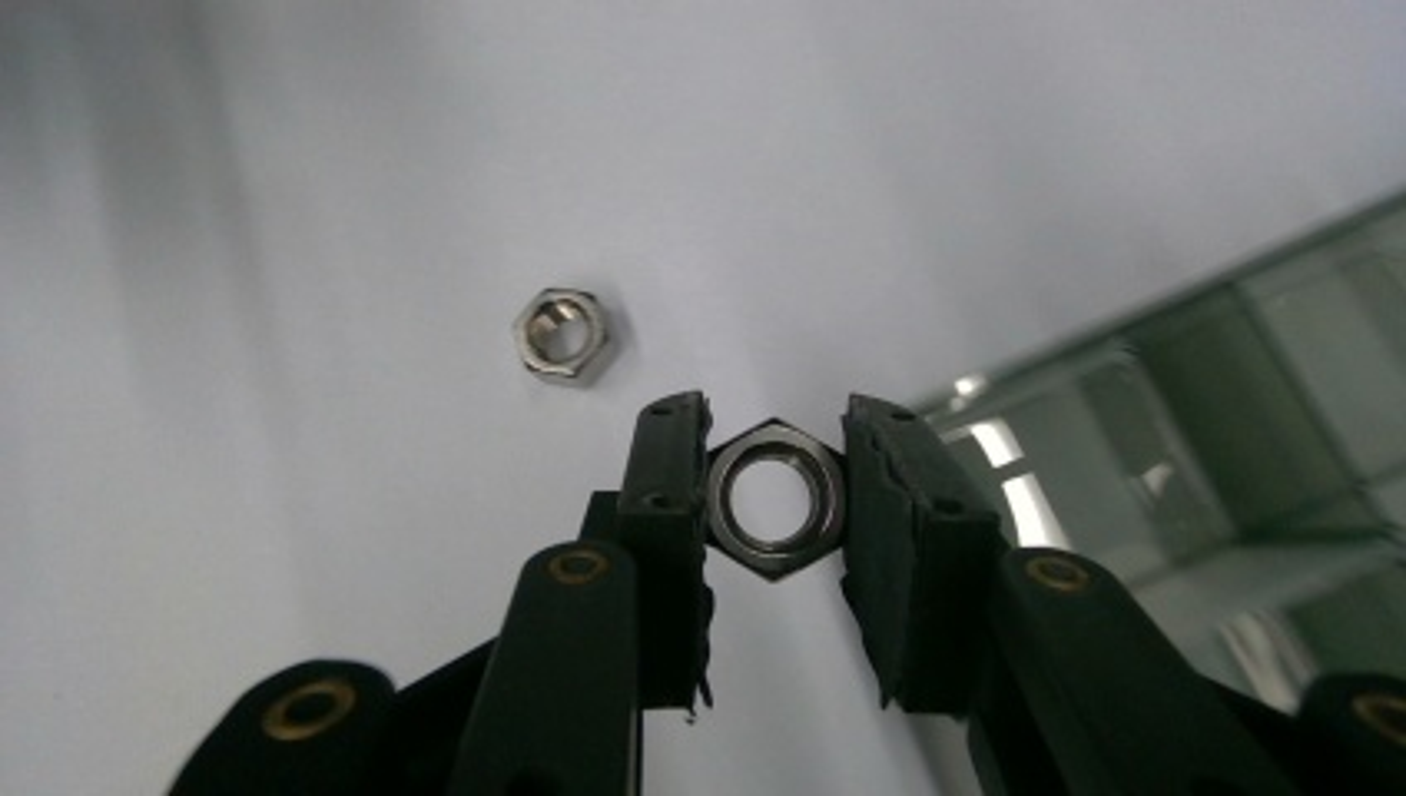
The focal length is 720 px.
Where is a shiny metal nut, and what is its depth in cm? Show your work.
Pixel: (558, 363)
Endpoints: (515, 336), (608, 336)
Size in pixels = 608 - 515 = 93 px
True size: about 2.2 cm
Distance = focal length * true size / size in pixels = 720 * 2.2 / 93 = 17.0 cm
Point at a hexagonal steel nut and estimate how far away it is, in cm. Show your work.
Pixel: (774, 442)
Endpoints: (775, 419), (775, 578)
Size in pixels = 578 - 419 = 159 px
True size: about 2.2 cm
Distance = focal length * true size / size in pixels = 720 * 2.2 / 159 = 10.0 cm
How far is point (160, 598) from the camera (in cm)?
17.6
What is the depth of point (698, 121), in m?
0.19
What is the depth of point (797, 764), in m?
0.15
